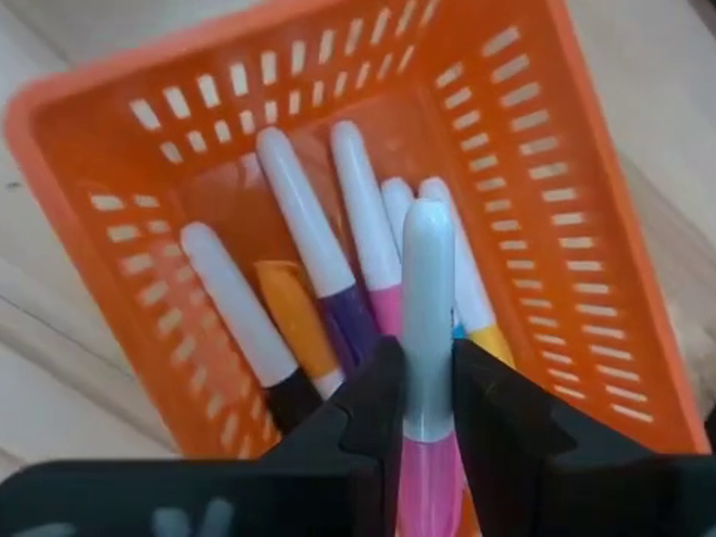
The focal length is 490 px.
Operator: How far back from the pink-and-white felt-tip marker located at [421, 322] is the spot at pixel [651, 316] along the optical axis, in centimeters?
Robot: 2.4
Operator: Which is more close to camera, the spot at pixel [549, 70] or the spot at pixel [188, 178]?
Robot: spot at pixel [549, 70]
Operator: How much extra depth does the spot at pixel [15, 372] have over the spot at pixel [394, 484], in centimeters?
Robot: 6.5
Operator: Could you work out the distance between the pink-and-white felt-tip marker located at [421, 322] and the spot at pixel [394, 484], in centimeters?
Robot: 3.2
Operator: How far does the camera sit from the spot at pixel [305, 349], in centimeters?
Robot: 14.4
